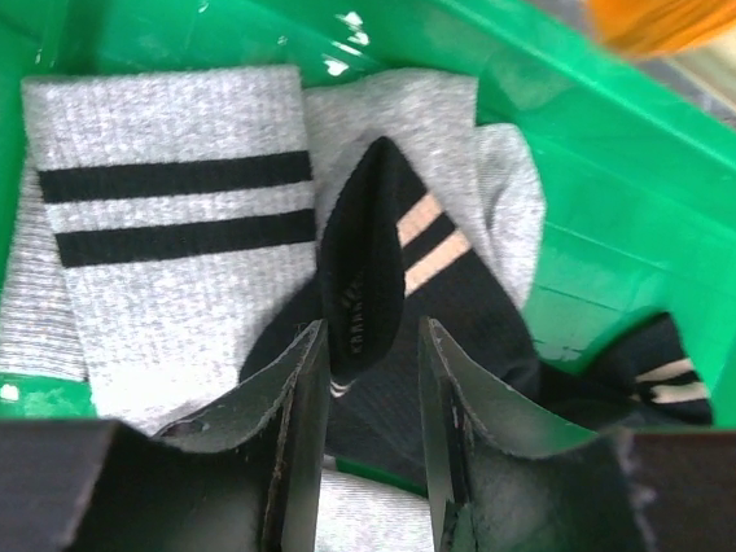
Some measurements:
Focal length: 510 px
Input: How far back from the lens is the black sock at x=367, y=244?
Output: About 16.2 centimeters.
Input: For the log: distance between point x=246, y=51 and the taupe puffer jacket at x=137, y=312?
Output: The camera can't see the taupe puffer jacket from here.
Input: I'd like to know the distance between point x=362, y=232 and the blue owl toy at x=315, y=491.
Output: I can't see the blue owl toy here.
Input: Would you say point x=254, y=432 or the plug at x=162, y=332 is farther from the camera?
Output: I'd need a view that shows the plug, and this one doesn't.
